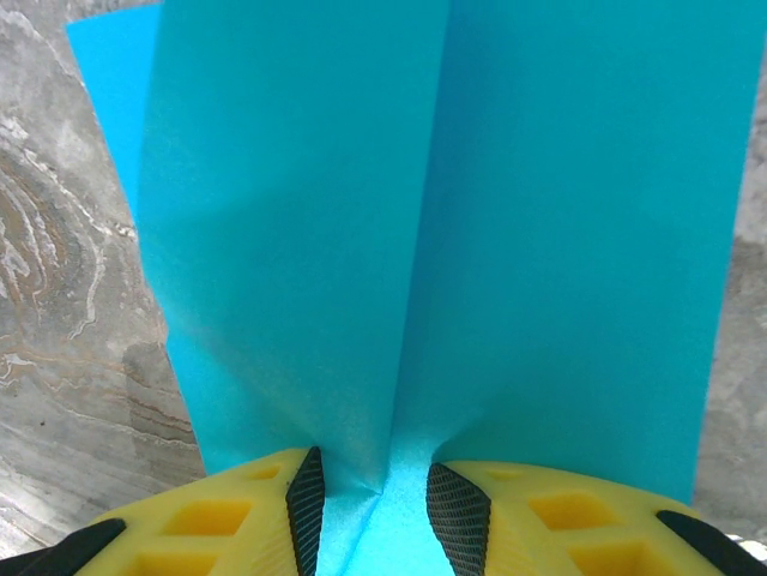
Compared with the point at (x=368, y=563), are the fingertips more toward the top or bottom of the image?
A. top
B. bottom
A. top
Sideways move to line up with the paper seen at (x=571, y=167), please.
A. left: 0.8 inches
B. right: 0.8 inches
B. right: 0.8 inches
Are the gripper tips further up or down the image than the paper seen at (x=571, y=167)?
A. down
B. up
A. down
